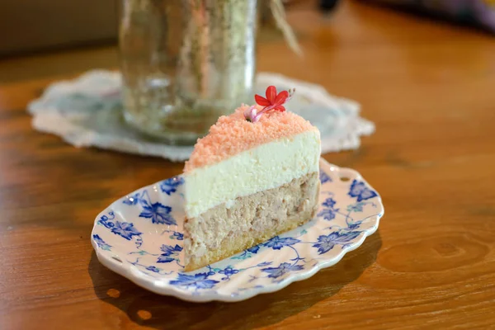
Q: How far is the point at [9, 126] beyond the slice of cake near [250, 180] as seen from the camera?
A: 0.688 m
B: 0.347 m
C: 0.175 m
A: C: 0.175 m
Q: Would you say the white lace doily near [107, 124] or the point at [158, 199] is farther from the camera?
A: the point at [158, 199]
B: the white lace doily near [107, 124]
A: B: the white lace doily near [107, 124]
Q: Quick one: depth of the white ceramic plate near [245, 272]?
A: 0.227 m
B: 0.107 m
C: 0.480 m
D: 1.016 m
A: C: 0.480 m
